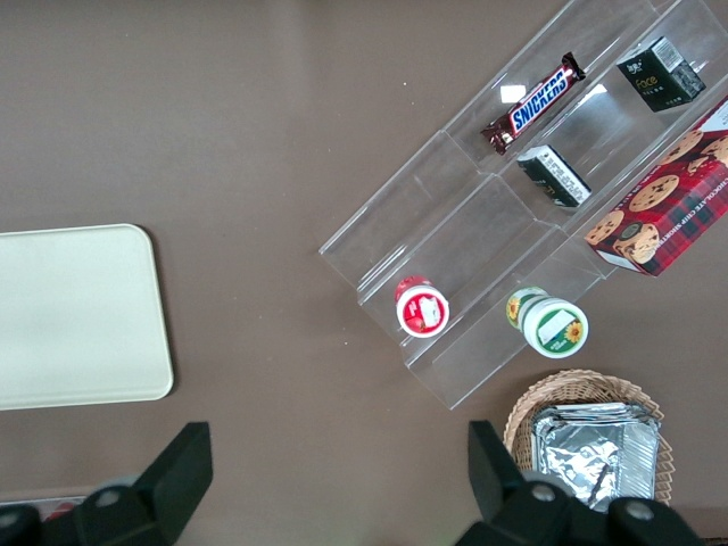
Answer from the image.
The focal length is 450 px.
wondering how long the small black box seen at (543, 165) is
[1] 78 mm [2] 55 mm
1
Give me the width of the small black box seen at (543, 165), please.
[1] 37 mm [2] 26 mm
1
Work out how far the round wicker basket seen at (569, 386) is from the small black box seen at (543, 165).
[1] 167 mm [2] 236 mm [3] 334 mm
3
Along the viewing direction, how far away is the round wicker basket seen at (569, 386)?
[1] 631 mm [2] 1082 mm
1
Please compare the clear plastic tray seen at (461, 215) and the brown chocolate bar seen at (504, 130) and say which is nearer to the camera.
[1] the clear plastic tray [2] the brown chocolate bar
2
